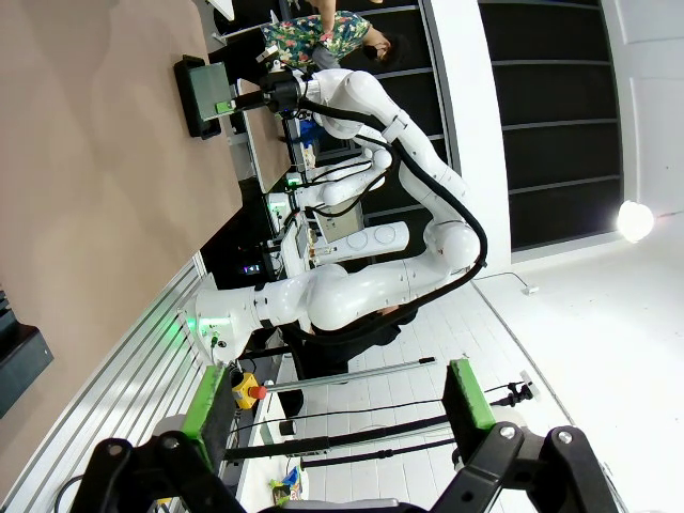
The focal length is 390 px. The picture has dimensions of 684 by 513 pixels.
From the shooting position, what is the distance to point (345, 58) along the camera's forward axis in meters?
4.27

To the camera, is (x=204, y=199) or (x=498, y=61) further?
(x=498, y=61)

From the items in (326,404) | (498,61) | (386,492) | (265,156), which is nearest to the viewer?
(265,156)

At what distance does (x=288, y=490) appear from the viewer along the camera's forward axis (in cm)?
102.5

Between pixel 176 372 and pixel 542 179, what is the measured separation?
17.187 ft

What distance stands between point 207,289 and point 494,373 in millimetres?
3002

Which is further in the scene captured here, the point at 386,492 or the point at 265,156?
the point at 386,492

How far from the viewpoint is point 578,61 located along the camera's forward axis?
13.677 ft

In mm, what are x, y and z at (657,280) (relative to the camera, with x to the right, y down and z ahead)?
(4004, 224, 3700)

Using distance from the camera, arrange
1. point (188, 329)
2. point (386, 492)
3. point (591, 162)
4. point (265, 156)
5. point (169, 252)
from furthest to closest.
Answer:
point (591, 162) > point (386, 492) > point (265, 156) > point (188, 329) > point (169, 252)

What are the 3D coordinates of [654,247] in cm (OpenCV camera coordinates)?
(469.8, -23.0, 441.8)

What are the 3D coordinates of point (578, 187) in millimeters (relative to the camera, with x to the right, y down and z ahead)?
(3449, -1090, 4796)

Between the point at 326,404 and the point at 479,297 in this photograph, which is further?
the point at 479,297

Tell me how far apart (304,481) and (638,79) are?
6.01 meters

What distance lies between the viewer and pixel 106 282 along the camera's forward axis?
0.39 metres

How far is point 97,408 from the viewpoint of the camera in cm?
49.2

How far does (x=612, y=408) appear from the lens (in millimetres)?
2417

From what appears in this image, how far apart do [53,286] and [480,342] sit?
12.651 feet

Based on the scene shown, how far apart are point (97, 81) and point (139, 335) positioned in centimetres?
46.6

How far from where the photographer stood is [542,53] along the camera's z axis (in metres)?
4.15

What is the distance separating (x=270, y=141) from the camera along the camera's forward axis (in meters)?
2.20

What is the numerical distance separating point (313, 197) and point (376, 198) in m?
2.96

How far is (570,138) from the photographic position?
4.56 meters
